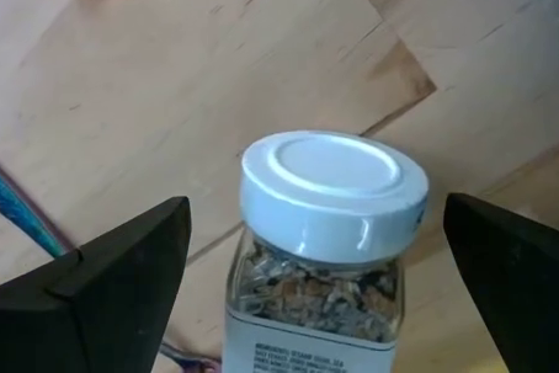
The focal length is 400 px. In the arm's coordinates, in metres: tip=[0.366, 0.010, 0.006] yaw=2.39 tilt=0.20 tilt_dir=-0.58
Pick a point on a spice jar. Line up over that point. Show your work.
Spice jar: at (321, 243)
Where the gripper would land: (328, 217)
Offset right in the image ≈ 0.001 m
Offset up in the image ≈ 0.009 m, ignoring height (the point only appears below the landing spot because of the viewpoint)
Image right, in the arm's axes = (cos(yaw), sin(yaw)) = (cos(2.39), sin(2.39)) = (-0.731, 0.683)
Image up, in the arm's axes = (-sin(yaw), cos(yaw)) = (-0.683, -0.731)
Move = offset right × image right + offset up × image up = 0.001 × (-0.731, 0.683) + 0.009 × (-0.683, -0.731) = (-0.007, -0.006) m
Target = tip + move = (0.366, 0.010) + (-0.007, -0.006) = (0.359, 0.004) m
Distance to move = √((-0.007)² + (-0.006)²) = 0.009 m
Lined up before the move (within 0.02 m)? 0.009 < 0.02, so yes
